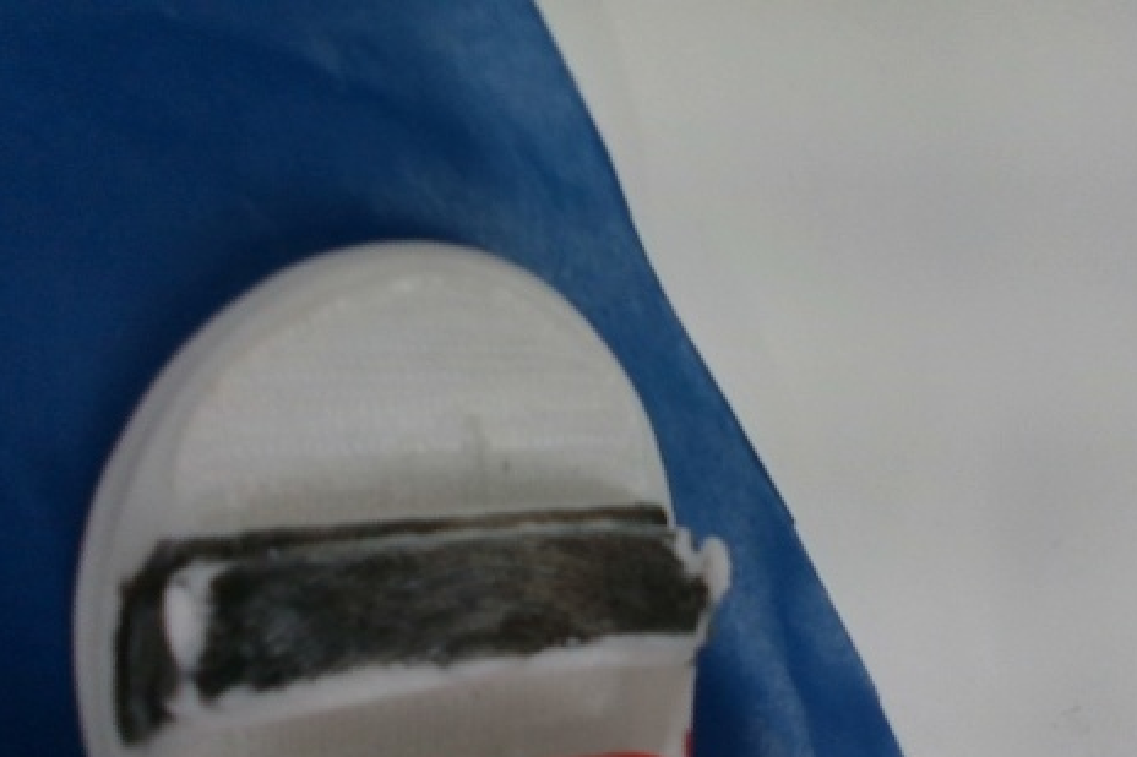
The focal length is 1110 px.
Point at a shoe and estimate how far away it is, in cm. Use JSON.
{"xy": [388, 420], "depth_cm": 10.5}
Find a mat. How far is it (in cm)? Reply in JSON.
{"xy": [45, 221], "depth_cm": 10.4}
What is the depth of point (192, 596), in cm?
9.3
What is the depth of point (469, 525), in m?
0.10
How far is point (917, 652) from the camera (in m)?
0.15
